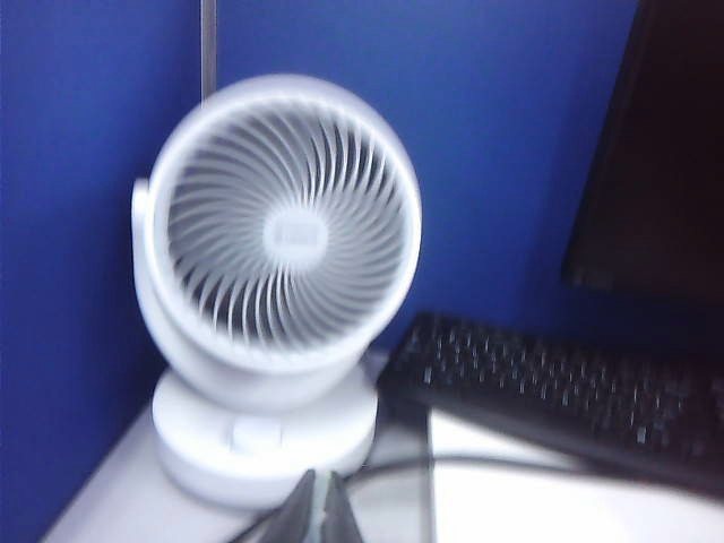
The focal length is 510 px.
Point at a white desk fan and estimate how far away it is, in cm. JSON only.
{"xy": [277, 206], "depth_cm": 34.9}
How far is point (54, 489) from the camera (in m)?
0.36
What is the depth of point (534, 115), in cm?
51.0
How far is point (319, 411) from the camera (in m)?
0.44
